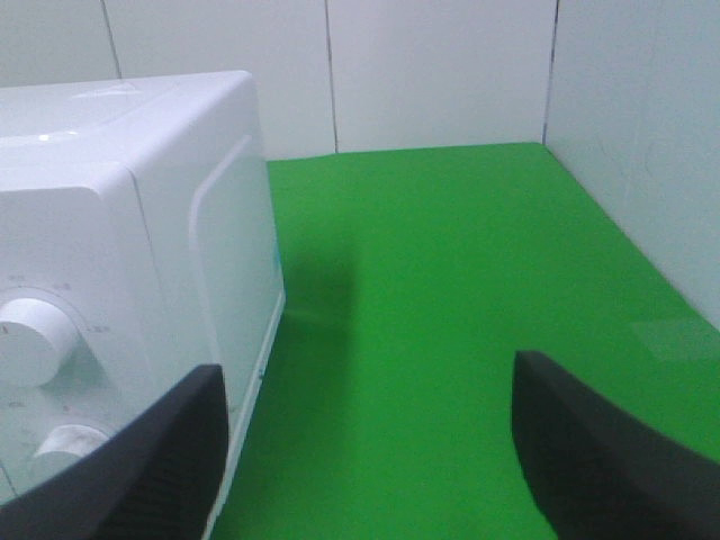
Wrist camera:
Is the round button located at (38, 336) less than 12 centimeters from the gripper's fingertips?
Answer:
No.
